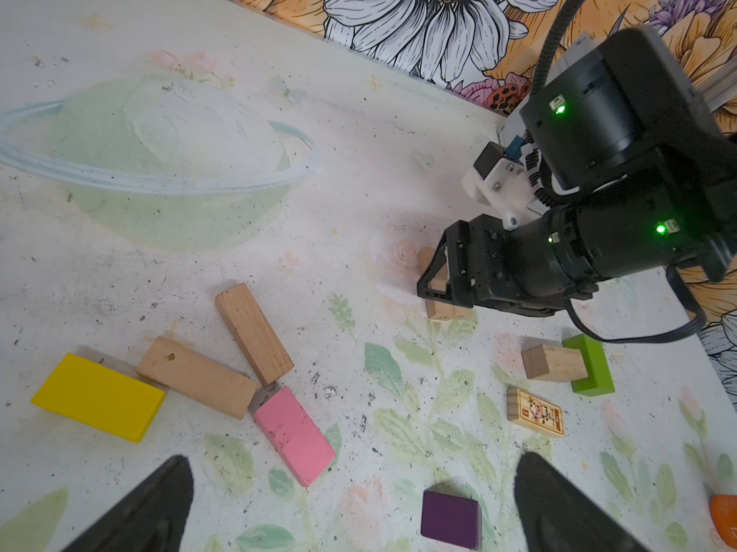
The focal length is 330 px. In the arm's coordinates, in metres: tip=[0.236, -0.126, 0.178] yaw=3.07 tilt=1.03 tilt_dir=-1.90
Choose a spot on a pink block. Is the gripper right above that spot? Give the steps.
Pink block: at (284, 421)
Where the gripper would land: (256, 485)
Gap right in the picture ≈ 0.011 m
Gap up in the picture ≈ 0.037 m
Picture right, in the arm's axes = (cos(yaw), sin(yaw)) = (cos(3.07), sin(3.07)) = (-0.997, 0.072)
Picture up, in the arm's axes = (-sin(yaw), cos(yaw)) = (-0.072, -0.997)
Move = gap right × picture right + gap up × picture up = 0.011 × (-0.997, 0.072) + 0.037 × (-0.072, -0.997) = (-0.014, -0.036) m
Target = tip + move = (0.236, -0.126) + (-0.014, -0.036) = (0.222, -0.162) m
Length of the move = √((-0.014)² + (-0.036)²) = 0.039 m
Lined up (within 0.02 m)? 0.039 ≥ 0.02, so no
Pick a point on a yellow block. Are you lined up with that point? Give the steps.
Yellow block: at (86, 392)
Where the gripper would land: (256, 485)
Gap right in the picture ≈ -0.109 m
Gap up in the picture ≈ 0.046 m
Picture right, in the arm's axes = (cos(yaw), sin(yaw)) = (cos(3.07), sin(3.07)) = (-0.997, 0.072)
Picture up, in the arm's axes = (-sin(yaw), cos(yaw)) = (-0.072, -0.997)
Move = gap right × picture right + gap up × picture up = -0.109 × (-0.997, 0.072) + 0.046 × (-0.072, -0.997) = (0.105, -0.054) m
Target = tip + move = (0.236, -0.126) + (0.105, -0.054) = (0.341, -0.180) m
Length of the move = √(0.105² + (-0.054)²) = 0.118 m
Lined up (within 0.02 m)? 0.118 ≥ 0.02, so no
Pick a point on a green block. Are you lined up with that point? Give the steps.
Green block: at (597, 384)
Where the gripper would land: (256, 485)
Gap right in the picture ≈ 0.349 m
Gap up in the picture ≈ 0.087 m
Picture right, in the arm's axes = (cos(yaw), sin(yaw)) = (cos(3.07), sin(3.07)) = (-0.997, 0.072)
Picture up, in the arm's axes = (-sin(yaw), cos(yaw)) = (-0.072, -0.997)
Move = gap right × picture right + gap up × picture up = 0.349 × (-0.997, 0.072) + 0.087 × (-0.072, -0.997) = (-0.354, -0.062) m
Target = tip + move = (0.236, -0.126) + (-0.354, -0.062) = (-0.118, -0.188) m
Length of the move = √((-0.354)² + (-0.062)²) = 0.359 m
Lined up (within 0.02 m)? 0.359 ≥ 0.02, so no
